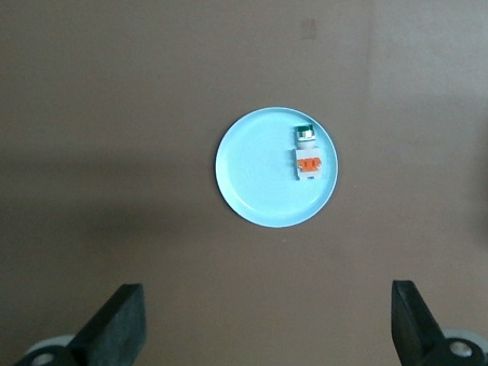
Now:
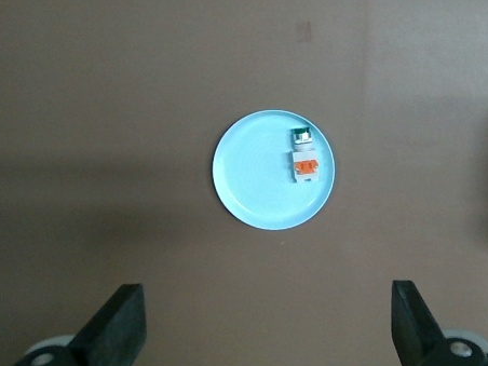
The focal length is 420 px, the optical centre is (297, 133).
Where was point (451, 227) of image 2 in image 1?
[454, 226]
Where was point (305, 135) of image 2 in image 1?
[308, 133]
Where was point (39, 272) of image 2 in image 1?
[40, 268]
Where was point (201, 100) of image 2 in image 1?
[204, 97]
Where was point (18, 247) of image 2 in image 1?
[20, 243]
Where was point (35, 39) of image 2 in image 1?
[38, 34]
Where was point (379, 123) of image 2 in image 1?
[382, 122]
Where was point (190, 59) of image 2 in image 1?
[194, 56]
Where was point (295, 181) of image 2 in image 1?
[298, 179]
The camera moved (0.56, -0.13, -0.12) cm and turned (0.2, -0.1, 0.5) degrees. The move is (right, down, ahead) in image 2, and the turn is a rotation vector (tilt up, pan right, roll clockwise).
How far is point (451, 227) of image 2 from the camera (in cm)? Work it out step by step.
Match in image 1: (454, 226)
Lens distortion: small
Corrected for the turn = (454, 226) rotated by (-0.2, 0.1, -0.5) degrees = (456, 226)
Shift in x = 456 − 451 = 5 px, too small to triangulate
Depth ≈ 66.5 cm
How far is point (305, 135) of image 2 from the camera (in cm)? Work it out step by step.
Match in image 1: (308, 133)
Lens distortion: small
Corrected for the turn = (308, 133) rotated by (-0.2, 0.1, -0.5) degrees = (309, 134)
Shift in x = 309 − 305 = 4 px, too small to triangulate
Depth ≈ 62.4 cm
